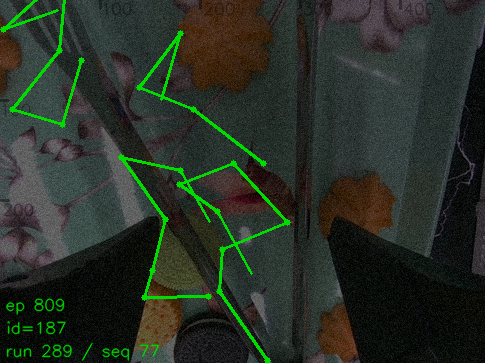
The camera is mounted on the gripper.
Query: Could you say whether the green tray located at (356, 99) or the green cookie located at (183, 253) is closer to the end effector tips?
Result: The green cookie.
